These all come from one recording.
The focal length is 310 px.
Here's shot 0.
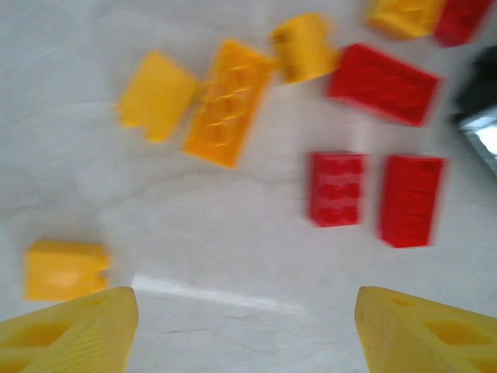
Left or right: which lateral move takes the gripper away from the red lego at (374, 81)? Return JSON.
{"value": "left"}

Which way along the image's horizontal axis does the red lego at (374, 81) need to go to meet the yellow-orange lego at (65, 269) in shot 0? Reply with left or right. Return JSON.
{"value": "left"}

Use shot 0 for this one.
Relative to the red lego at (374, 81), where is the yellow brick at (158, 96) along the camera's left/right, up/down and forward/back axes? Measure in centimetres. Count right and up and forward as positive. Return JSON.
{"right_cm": -12.2, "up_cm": -1.4, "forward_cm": -1.6}

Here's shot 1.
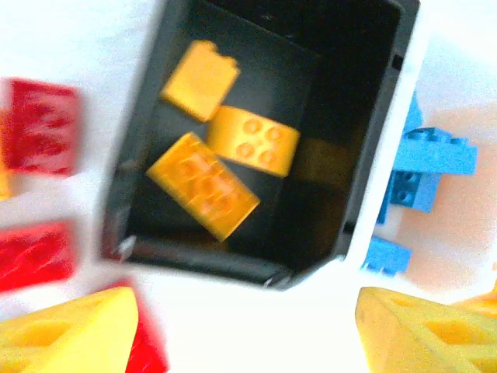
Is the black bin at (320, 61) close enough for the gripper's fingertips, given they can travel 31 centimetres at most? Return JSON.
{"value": true}

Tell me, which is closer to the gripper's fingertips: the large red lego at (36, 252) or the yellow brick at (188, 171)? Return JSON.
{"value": "yellow brick"}

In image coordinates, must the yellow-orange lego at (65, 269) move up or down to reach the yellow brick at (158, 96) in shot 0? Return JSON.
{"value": "up"}

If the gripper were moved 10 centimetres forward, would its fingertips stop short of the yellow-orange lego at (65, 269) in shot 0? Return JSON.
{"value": false}

